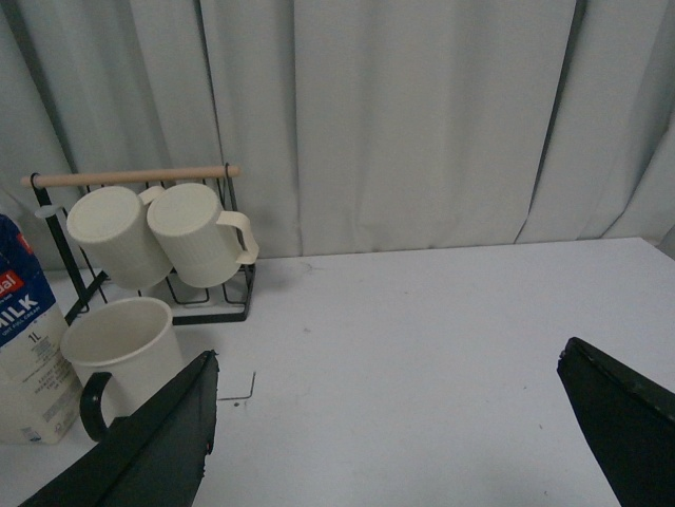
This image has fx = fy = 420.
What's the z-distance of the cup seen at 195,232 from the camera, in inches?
The cup seen at 195,232 has a depth from the camera of 16.3in.
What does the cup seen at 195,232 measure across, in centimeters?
The true width of the cup seen at 195,232 is 8.3cm.
